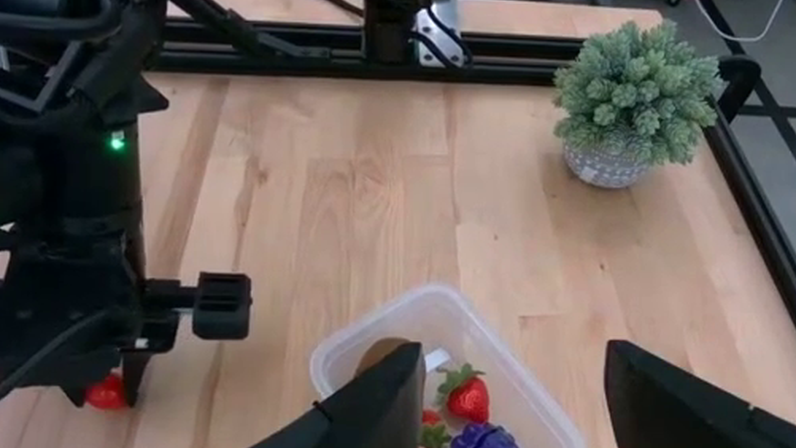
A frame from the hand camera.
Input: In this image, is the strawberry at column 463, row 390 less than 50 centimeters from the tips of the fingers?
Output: Yes
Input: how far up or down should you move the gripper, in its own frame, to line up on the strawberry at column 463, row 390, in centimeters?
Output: 14.9 centimeters down
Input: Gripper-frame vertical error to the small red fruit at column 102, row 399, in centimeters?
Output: 14.5 centimeters down
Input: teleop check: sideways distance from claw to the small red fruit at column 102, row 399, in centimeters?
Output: 25.6 centimeters left
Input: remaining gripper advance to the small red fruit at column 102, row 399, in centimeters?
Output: 19.9 centimeters
